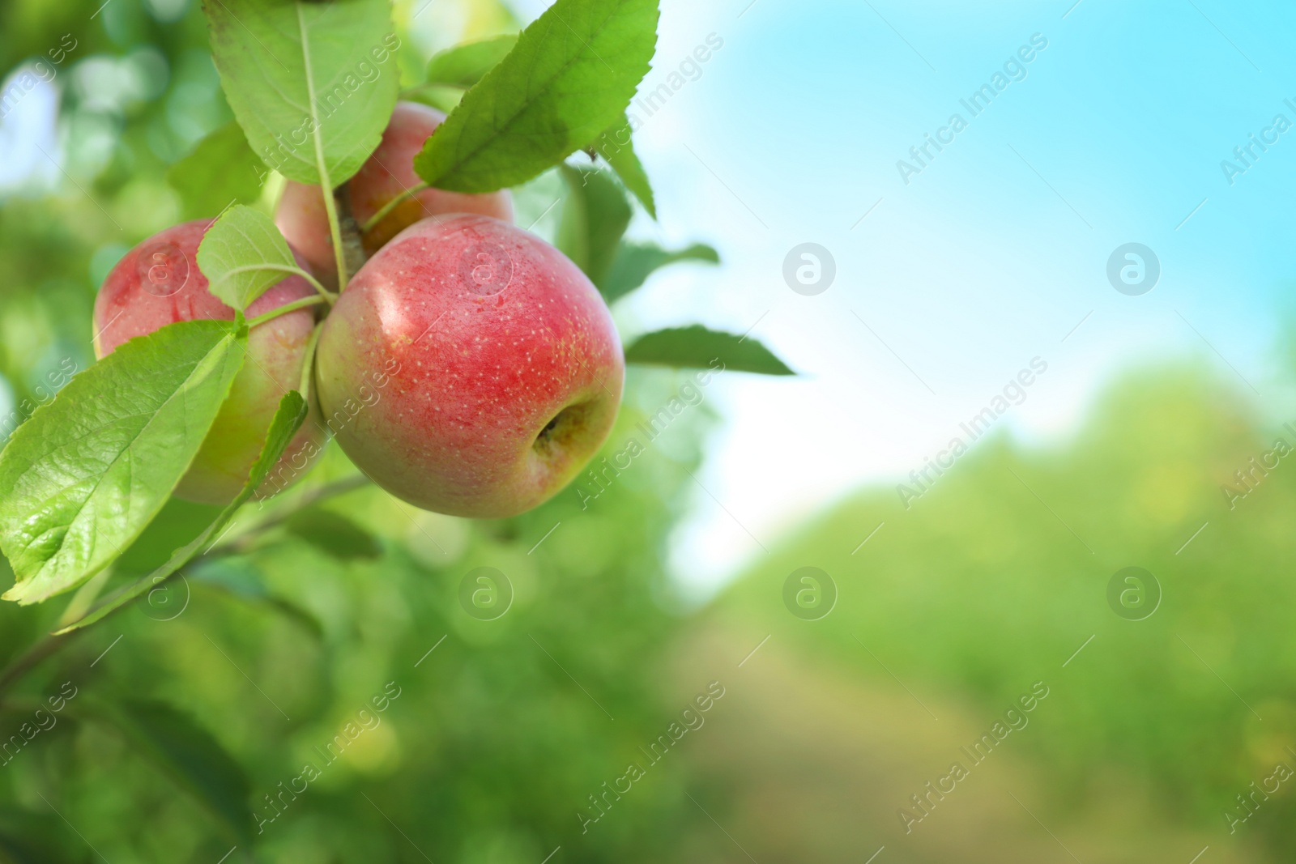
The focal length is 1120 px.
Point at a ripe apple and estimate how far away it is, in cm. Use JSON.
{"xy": [471, 368], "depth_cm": 26.7}
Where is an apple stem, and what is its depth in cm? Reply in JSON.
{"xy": [287, 310], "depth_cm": 27.5}
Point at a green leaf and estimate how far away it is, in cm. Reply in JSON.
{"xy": [214, 530], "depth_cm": 22.1}
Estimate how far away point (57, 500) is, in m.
0.24
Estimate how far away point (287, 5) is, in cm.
27.7
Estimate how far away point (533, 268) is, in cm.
27.6
